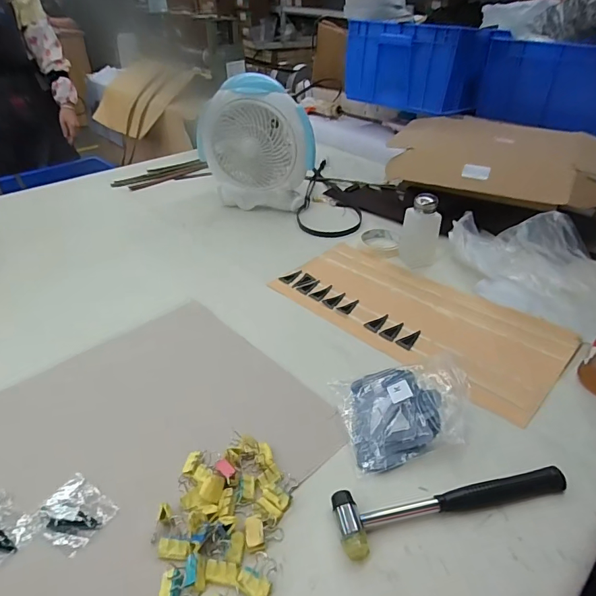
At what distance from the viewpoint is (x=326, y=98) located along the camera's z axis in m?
1.456

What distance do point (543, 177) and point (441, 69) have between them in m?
0.409

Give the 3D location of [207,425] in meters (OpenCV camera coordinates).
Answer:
(-0.107, 0.151, 0.513)

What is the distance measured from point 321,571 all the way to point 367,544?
48 millimetres

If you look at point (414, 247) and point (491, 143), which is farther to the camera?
point (491, 143)

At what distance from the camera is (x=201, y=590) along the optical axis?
37.7cm

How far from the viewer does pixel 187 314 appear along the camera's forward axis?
67.8cm

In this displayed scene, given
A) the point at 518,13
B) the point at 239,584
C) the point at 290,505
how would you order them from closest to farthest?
1. the point at 239,584
2. the point at 290,505
3. the point at 518,13

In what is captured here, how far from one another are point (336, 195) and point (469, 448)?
28.16 inches

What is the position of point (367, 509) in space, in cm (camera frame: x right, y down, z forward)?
(7.0, 21.2, 43.5)

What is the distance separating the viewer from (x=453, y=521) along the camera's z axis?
422mm

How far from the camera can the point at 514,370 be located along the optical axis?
57.7 cm

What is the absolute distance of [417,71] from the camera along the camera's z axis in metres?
1.118

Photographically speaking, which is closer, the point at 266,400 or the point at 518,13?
the point at 266,400

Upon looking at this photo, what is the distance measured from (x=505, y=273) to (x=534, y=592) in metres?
0.474

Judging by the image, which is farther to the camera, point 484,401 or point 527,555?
point 484,401

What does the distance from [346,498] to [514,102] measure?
1131 mm

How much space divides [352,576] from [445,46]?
1.115m

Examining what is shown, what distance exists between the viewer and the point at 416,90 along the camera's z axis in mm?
1144

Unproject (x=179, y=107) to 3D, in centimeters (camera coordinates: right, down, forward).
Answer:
(-39.5, -63.5, 144.5)

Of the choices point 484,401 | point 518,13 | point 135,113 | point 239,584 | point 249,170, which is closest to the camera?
point 239,584

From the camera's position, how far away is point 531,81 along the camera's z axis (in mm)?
1095

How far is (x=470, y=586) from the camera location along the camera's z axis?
14.96 inches
